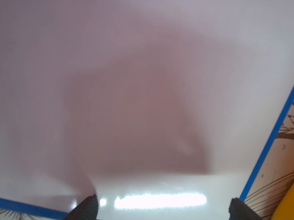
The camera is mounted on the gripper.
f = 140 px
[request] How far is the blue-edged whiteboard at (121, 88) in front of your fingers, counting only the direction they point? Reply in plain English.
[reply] Along the gripper's pointing direction, the blue-edged whiteboard at (121, 88) lies ahead of the fingertips by 2.8cm.
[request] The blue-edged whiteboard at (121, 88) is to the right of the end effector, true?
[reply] no
